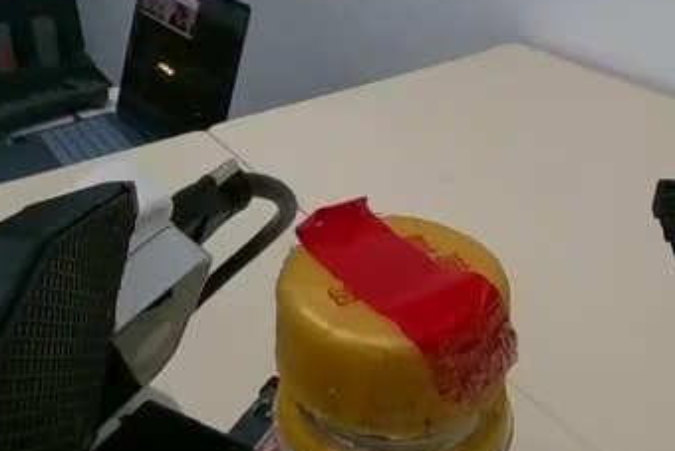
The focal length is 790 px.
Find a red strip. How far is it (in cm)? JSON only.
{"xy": [443, 308], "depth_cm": 8.3}
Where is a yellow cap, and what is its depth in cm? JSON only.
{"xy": [356, 378], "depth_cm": 8.1}
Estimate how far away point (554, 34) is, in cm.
81.5
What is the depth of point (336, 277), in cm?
8.8
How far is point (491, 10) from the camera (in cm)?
86.7
